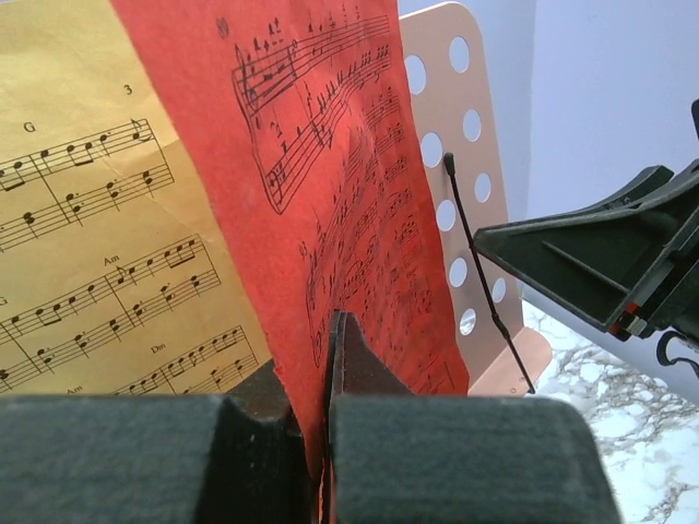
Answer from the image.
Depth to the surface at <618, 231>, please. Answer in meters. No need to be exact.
0.23
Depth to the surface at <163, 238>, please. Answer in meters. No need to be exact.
0.15
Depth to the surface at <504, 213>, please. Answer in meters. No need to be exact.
0.32
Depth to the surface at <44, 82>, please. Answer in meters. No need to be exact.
0.12
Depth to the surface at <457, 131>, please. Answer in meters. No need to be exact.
0.27
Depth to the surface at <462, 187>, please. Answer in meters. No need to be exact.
0.28
